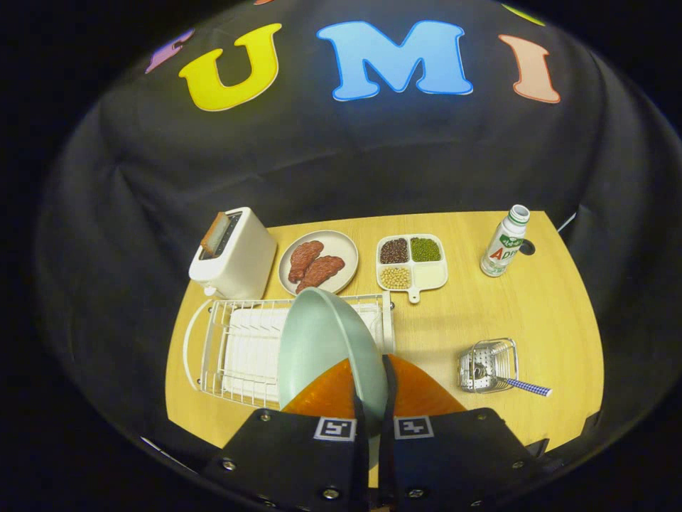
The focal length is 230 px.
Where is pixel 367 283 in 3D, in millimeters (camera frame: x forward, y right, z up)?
(500, 57, -68)

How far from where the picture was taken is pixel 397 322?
42.7 cm

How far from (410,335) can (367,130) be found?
548 mm

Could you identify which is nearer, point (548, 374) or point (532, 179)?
point (548, 374)

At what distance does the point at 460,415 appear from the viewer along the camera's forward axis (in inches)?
2.26

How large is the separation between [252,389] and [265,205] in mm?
600

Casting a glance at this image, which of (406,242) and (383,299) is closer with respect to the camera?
(383,299)

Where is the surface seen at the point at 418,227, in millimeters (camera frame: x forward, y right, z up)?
(582, 202, 86)

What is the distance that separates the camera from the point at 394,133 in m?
0.502

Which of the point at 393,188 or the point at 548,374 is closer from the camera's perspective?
the point at 548,374

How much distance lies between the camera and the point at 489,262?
409 millimetres

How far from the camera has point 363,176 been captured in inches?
24.52

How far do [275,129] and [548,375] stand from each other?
89.1 cm

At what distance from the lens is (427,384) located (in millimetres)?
92

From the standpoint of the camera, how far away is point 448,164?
551 millimetres

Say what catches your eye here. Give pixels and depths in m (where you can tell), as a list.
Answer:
- pale green plate [321,341]
- small metal basket [488,364]: 0.297 m
- wooden table [541,313]: 0.341 m
- spoon [520,385]
- white wire dish rack [229,348]
- white toaster [234,254]: 0.453 m

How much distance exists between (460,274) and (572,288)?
0.309 meters

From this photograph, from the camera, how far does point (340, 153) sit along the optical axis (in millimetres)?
567
